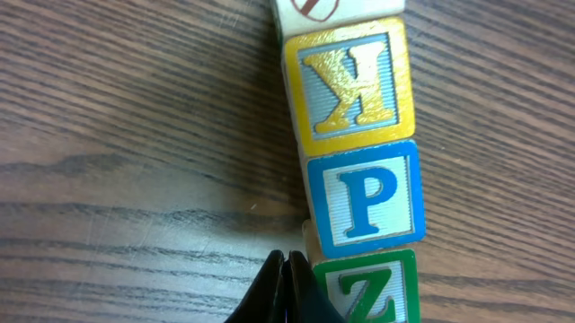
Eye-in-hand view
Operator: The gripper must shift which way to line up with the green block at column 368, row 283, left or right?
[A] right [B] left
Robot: A
